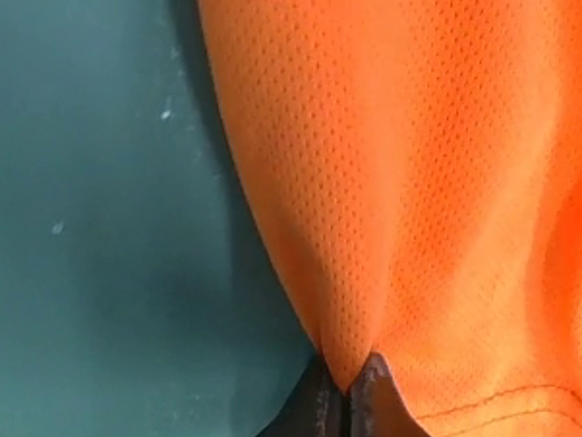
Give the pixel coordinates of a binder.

There isn't a binder in this view.

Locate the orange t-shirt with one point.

[524, 99]

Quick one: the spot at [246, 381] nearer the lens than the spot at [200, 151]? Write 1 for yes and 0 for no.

0

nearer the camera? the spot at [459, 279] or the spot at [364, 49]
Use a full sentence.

Of the spot at [459, 279] and the spot at [364, 49], the one in front from the camera's view is the spot at [364, 49].

